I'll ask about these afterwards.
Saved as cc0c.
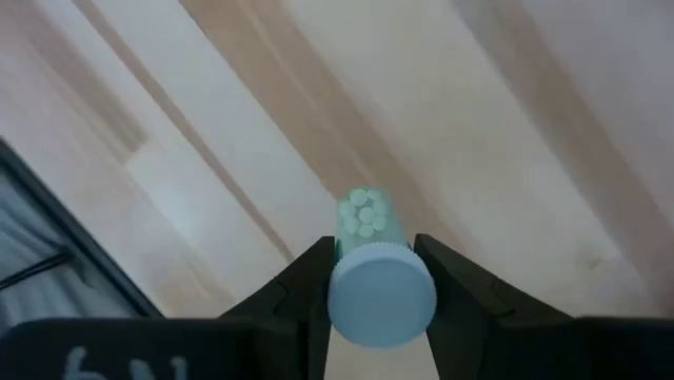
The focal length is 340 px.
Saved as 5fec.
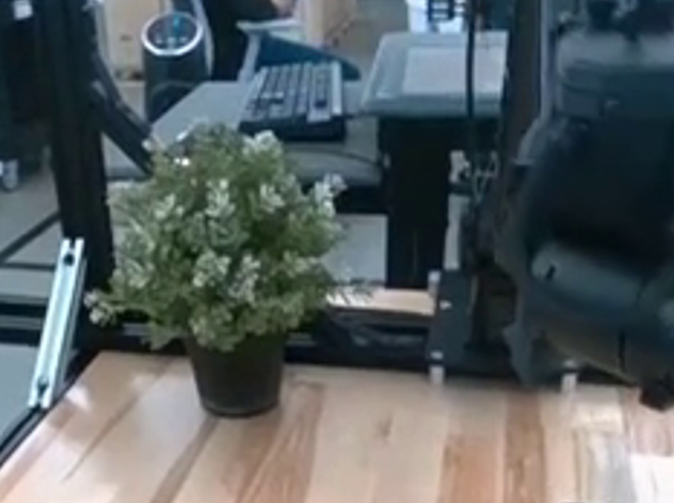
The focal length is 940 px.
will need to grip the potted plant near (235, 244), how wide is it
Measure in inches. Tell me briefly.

6.5 inches, roughly.

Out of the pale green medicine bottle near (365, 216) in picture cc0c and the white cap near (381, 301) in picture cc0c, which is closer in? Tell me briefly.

Going with the white cap.

